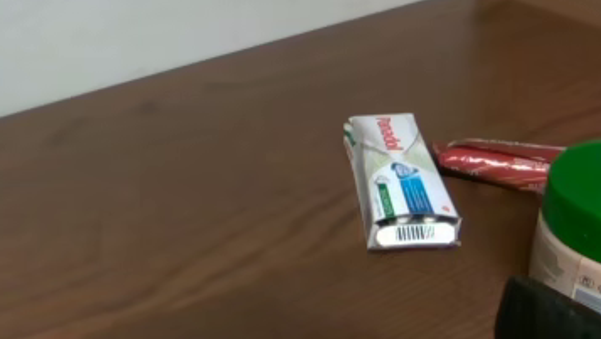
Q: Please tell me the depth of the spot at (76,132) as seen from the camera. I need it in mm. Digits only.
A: 509
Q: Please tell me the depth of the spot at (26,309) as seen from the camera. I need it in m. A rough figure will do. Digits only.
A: 0.33
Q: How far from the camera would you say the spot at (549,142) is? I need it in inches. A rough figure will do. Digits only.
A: 17
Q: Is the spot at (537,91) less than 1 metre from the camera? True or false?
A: true
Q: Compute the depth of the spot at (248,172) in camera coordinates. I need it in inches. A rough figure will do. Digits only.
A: 17
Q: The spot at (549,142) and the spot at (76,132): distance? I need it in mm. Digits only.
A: 407
